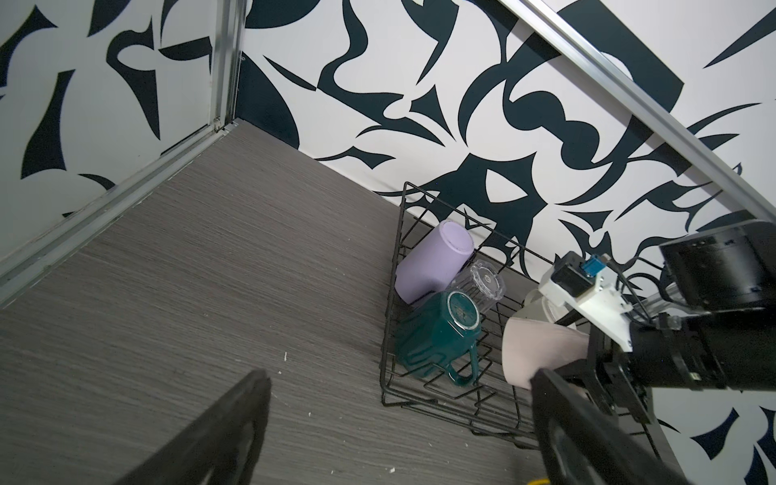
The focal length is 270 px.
A grasp on the dark green mug requires a jaw opening of about 10.5 centimeters.
The dark green mug appears at a camera distance of 31.9 centimeters.
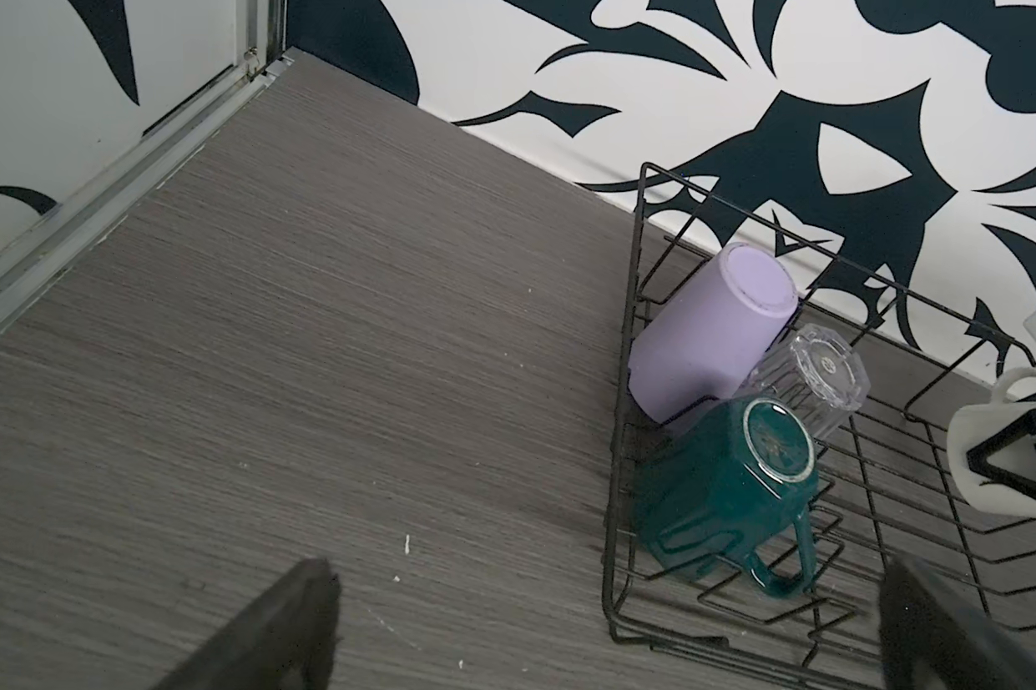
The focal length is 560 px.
A grasp on the lilac tumbler requires a jaw opening of about 7.1 centimeters.
The lilac tumbler appears at a camera distance of 38.5 centimeters.
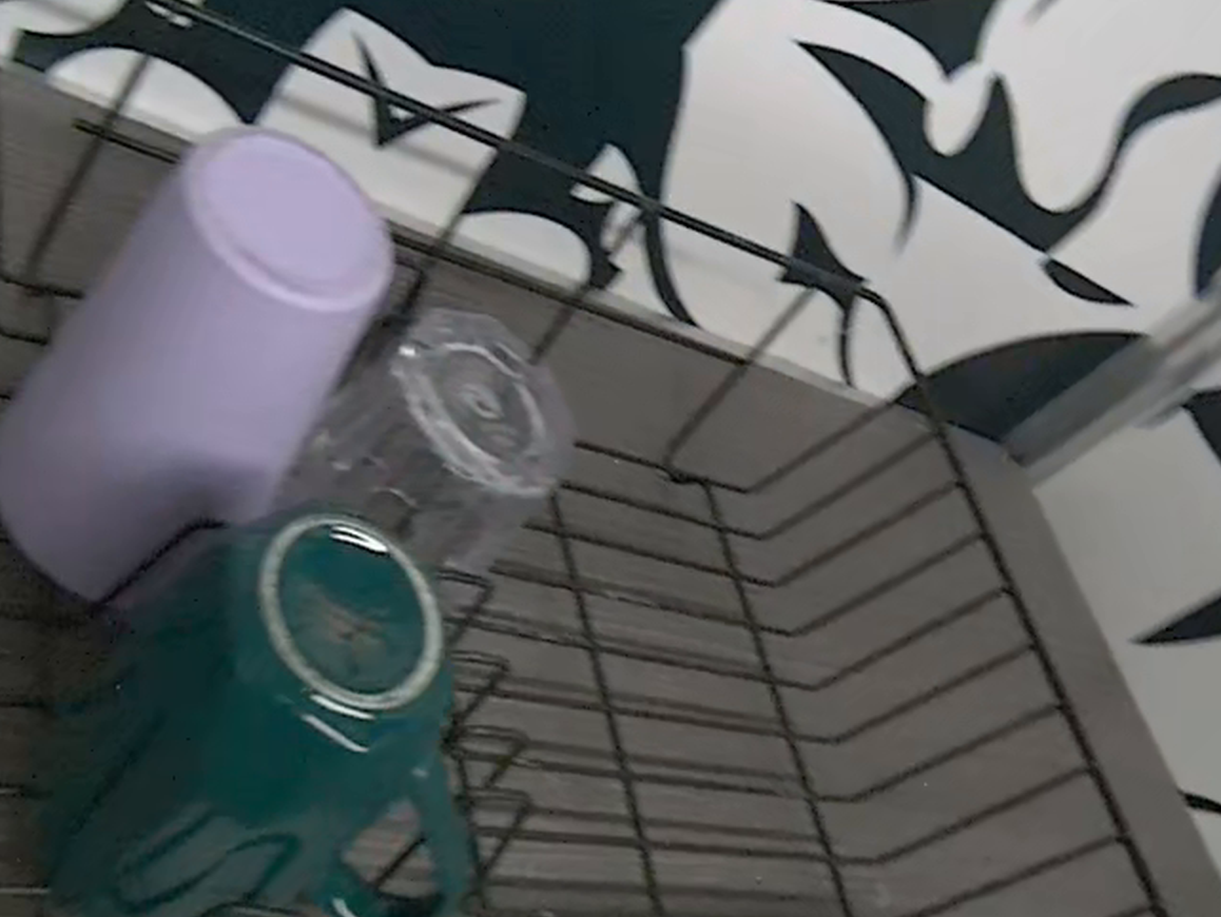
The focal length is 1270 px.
The lilac tumbler appears at a camera distance of 34.9 centimeters.
